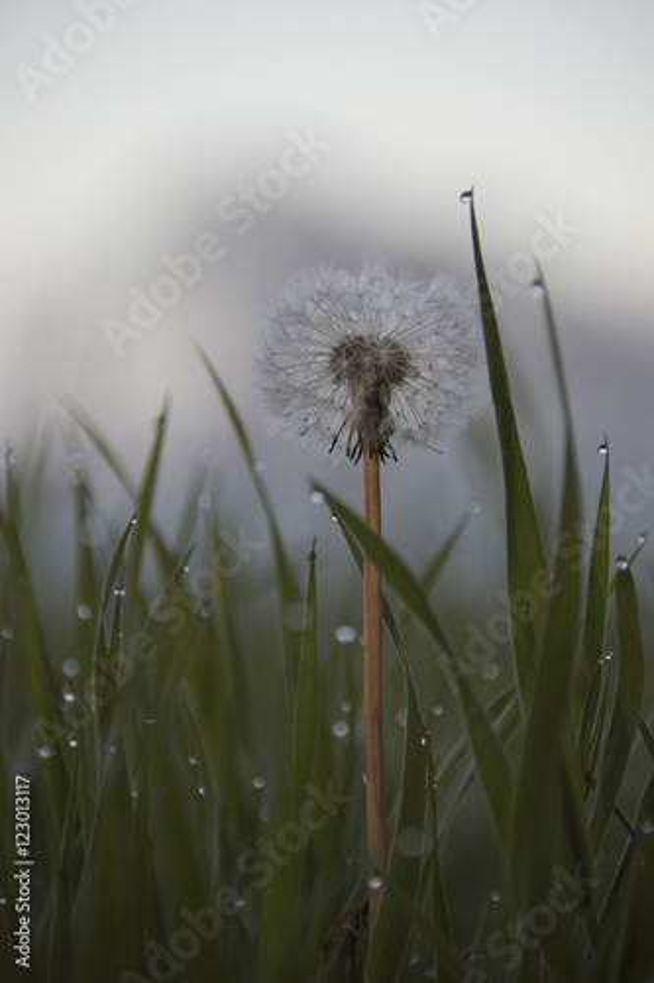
Please compute the straight-line distance between the dewy grass blade seen at (548, 698) and the dandelion stem seen at (372, 687). Reply in plain English.
I get 2.0 inches.
From the camera, how far is the surface at (366, 305)? Reply in plain English.
Somewhere near 13.6 inches.
What's the depth of the dandelion stem seen at (372, 687) in this frame? Reply in plain English.
It's about 11.8 inches away.
Distance of the curved grass blade seen at (513, 490) relative to the surface at (307, 429)? Reply in plain English.
Approximately 3.6 inches.
delta depth the surface at (307, 429) vs the dewy grass blade seen at (548, 698)? Reply in plain English.
Looks like 3.9 inches.
Next, the distance between the surface at (366, 305) and the surface at (517, 494). Reply in plain English.
Estimated: 3.4 inches.
Estimate depth: the surface at (468, 384). Reply in plain English.
Maybe 14.3 inches.
Estimate how far from the lens the curved grass blade seen at (513, 490) is. Reply in plain English.
About 10.9 inches from the camera.
